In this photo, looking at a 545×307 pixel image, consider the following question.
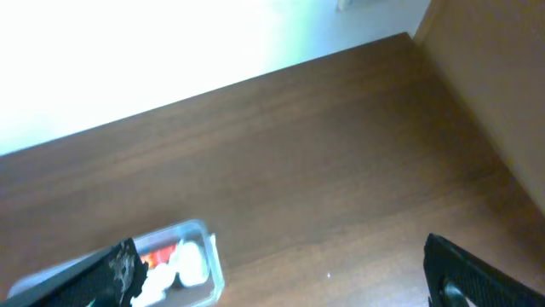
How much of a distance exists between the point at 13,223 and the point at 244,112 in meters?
0.544

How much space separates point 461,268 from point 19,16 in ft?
1.917

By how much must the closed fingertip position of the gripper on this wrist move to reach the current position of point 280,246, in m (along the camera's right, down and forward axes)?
(0.020, 0.146, 0.433)

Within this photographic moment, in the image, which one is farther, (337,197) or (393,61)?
(393,61)

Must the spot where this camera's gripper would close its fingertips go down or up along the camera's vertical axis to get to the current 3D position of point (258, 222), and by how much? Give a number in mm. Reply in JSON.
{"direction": "down", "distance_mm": 103}

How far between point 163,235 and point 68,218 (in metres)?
0.242

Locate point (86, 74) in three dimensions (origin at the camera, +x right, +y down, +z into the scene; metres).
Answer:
(-0.354, -0.150, 0.528)

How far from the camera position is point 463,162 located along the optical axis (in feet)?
1.881

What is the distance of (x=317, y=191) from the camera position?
567 mm

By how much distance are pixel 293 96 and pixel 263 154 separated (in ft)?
0.539

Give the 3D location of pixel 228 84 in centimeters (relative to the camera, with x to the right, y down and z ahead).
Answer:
(-10.3, -16.8, 68.8)

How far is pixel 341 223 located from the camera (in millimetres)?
539

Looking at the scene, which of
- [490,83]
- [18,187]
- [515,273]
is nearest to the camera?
[515,273]

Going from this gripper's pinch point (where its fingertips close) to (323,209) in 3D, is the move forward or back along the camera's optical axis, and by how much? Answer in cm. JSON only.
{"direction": "forward", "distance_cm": 45.7}

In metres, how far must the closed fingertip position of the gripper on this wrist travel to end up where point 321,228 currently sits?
0.467

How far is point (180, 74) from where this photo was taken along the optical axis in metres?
0.612

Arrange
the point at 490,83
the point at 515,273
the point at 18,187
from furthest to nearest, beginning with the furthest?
1. the point at 18,187
2. the point at 490,83
3. the point at 515,273

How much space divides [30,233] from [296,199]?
1.818ft

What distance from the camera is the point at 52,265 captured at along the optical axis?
1.763 feet

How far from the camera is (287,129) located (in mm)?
627

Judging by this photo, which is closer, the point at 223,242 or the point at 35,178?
the point at 223,242

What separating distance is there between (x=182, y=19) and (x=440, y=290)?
1.791 ft

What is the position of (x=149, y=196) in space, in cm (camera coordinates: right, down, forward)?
(-25.5, 9.3, 58.2)

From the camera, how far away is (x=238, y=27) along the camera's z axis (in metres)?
0.556

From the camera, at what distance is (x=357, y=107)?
0.640 meters

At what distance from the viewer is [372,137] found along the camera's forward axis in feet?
1.992

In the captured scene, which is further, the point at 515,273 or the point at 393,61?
the point at 393,61
